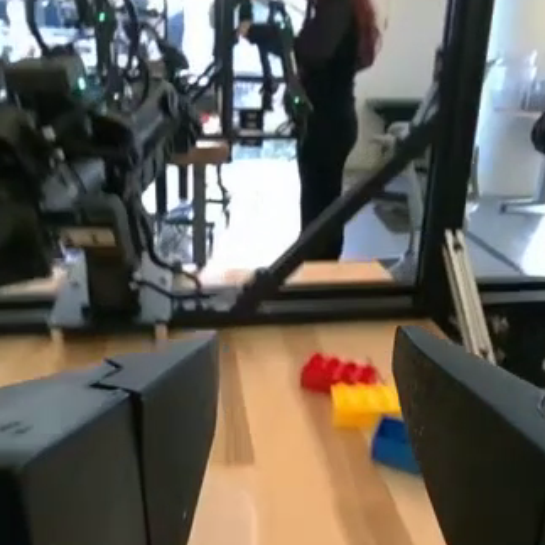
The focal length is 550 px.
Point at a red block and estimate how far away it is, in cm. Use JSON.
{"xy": [326, 370], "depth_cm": 50.2}
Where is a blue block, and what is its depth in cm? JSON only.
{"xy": [390, 446], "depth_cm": 40.9}
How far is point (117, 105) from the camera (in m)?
0.50
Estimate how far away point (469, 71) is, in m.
0.55
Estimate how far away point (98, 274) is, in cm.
57.9
